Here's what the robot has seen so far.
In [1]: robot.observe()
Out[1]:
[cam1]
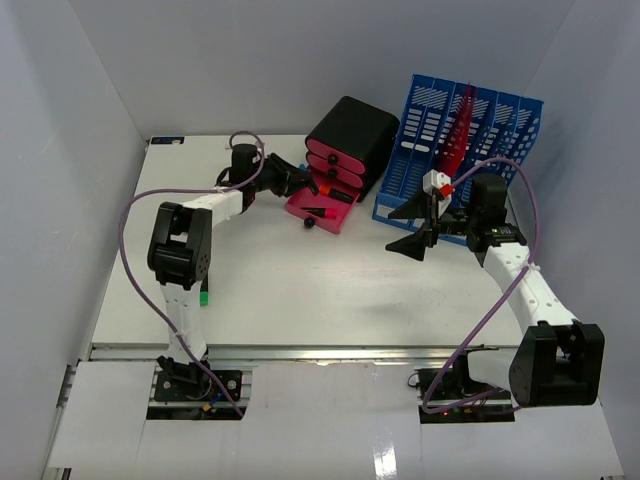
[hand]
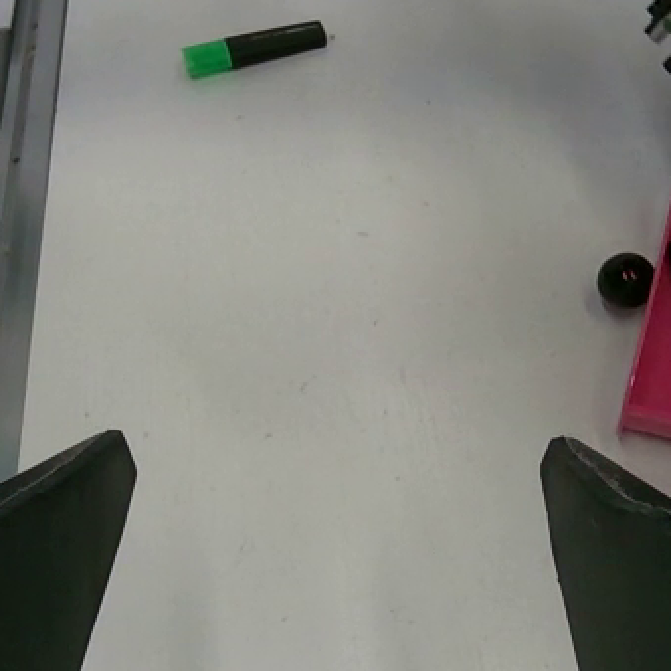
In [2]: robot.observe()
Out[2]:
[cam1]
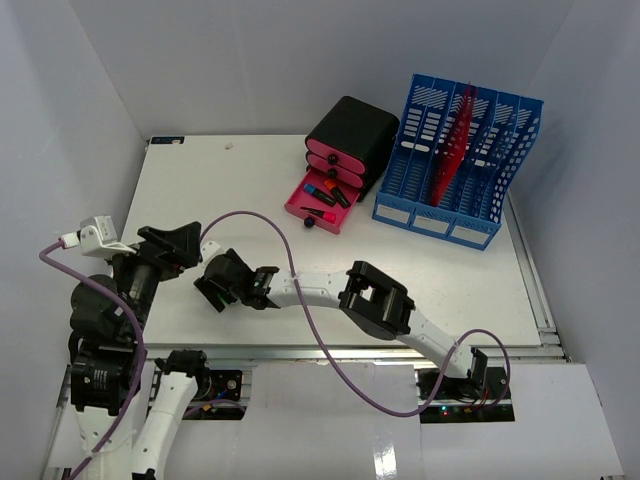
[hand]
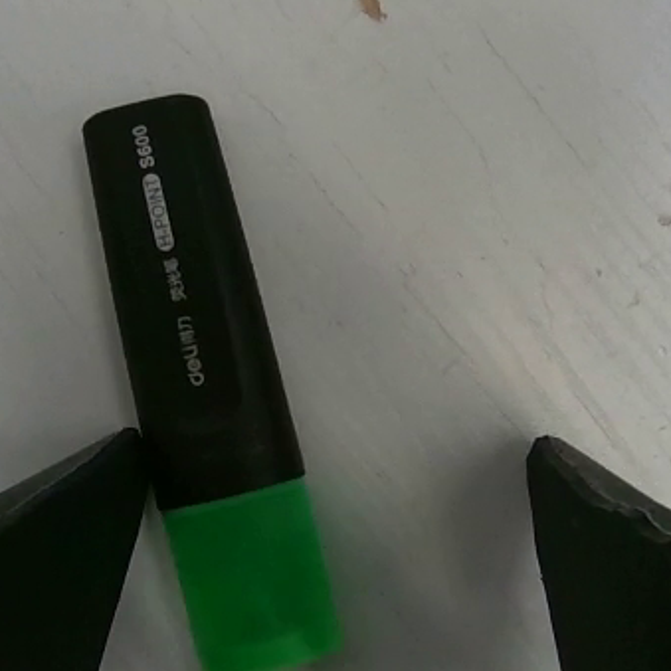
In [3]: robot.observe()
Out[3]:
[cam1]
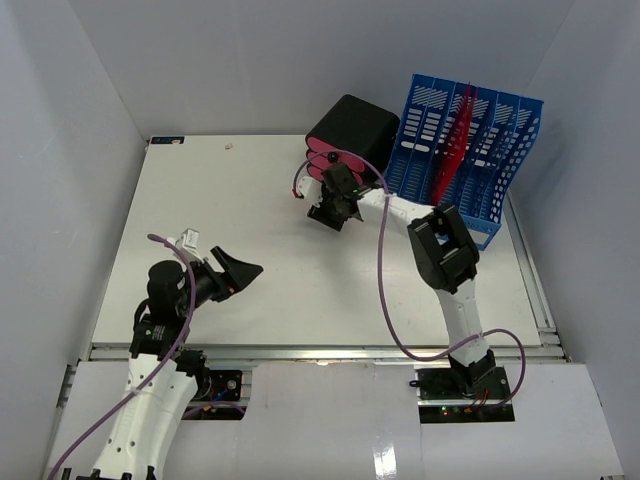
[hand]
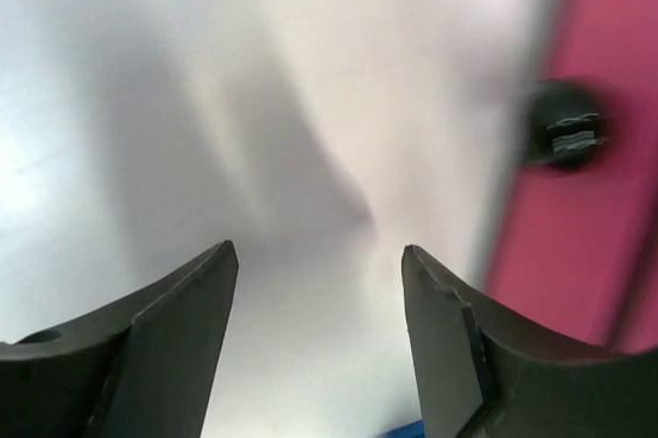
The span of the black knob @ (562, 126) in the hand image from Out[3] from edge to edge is 2.4 cm.
